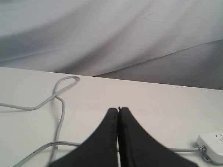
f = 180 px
Prompt: From the wrist camera view, is the strip at (220, 147) on the gripper's left side? Reply YES or NO.
Response: NO

Prompt: Looking at this wrist-camera photo, should the end effector go up or down to be pointed right at the strip at (220, 147)?
Response: Down

